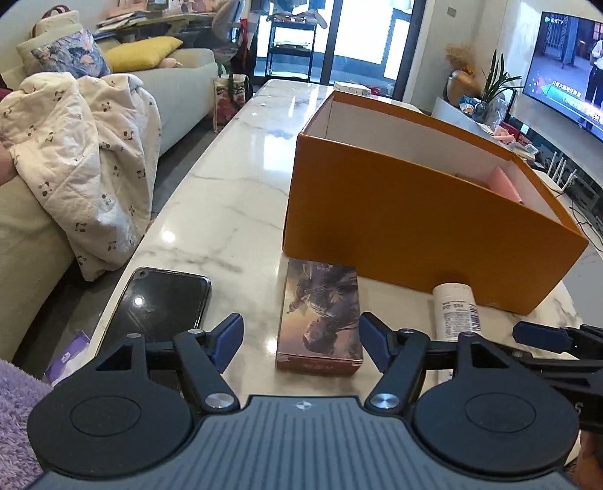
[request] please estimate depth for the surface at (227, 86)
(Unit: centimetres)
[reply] Approximately 133.0 cm.
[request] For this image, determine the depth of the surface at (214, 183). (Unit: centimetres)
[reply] Looks like 34.5 cm.
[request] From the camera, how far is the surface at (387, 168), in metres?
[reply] 0.183 m from the camera.
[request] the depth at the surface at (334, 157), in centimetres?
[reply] Close to 18.8 cm.
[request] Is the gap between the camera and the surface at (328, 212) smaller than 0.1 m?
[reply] no
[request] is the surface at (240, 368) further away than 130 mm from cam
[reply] yes
